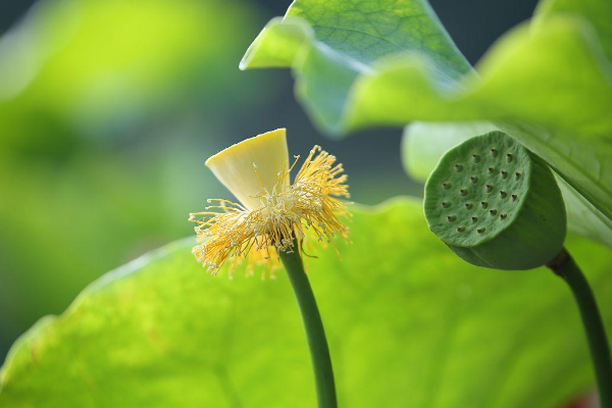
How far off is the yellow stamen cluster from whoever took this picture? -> 0.526 meters
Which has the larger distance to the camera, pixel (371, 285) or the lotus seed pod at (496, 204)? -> pixel (371, 285)
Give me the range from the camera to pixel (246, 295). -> 0.645 meters
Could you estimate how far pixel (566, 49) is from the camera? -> 0.370 meters
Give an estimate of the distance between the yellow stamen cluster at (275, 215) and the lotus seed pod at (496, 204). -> 0.113 meters
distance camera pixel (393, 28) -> 0.504 meters
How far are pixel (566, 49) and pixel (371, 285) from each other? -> 0.300 meters
